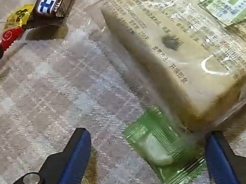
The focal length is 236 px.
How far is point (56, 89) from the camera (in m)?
0.153
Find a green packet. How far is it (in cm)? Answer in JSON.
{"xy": [163, 148], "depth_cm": 12.0}
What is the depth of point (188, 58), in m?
0.118
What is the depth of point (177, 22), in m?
0.131
